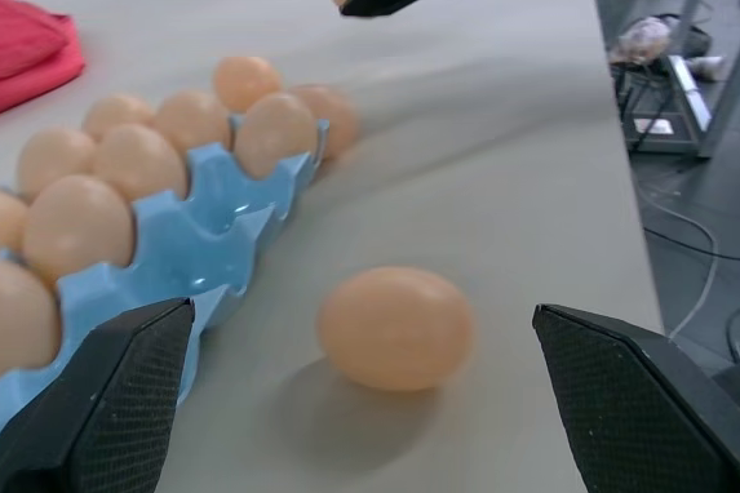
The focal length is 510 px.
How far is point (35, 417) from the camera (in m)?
0.061
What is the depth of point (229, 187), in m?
0.231
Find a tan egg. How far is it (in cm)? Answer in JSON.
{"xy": [279, 129], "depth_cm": 24.1}
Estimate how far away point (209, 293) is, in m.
0.171
